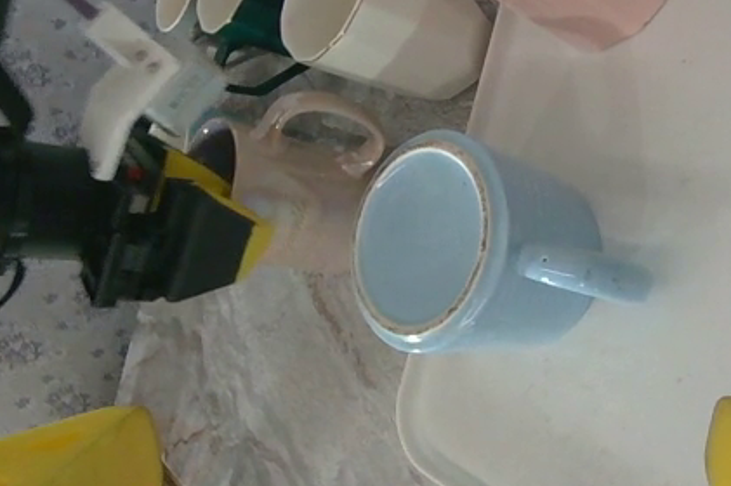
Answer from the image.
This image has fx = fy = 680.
Between the handle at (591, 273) and the light blue ribbed mug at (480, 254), which is tinier in actual size?
(A) the light blue ribbed mug
(B) the handle

B

Taking the light blue ribbed mug as the reference point, is the handle to the right or to the left in the picture?
(A) right
(B) left

A

